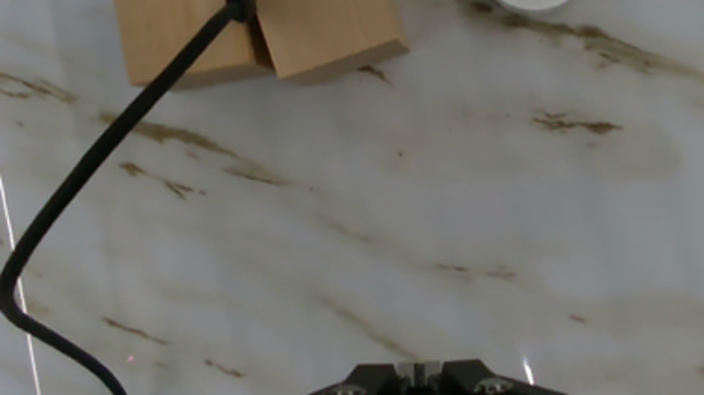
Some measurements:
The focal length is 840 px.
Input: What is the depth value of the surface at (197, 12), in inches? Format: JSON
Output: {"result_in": 15.8}
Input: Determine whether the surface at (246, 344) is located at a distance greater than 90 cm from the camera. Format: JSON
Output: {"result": false}
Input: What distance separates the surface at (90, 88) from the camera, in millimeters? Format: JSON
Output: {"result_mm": 474}
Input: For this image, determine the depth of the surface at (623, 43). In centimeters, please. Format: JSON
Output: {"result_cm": 42.4}
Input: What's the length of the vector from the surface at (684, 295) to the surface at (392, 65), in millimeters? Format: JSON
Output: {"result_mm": 195}
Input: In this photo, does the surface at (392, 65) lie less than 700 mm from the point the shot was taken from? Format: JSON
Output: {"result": true}
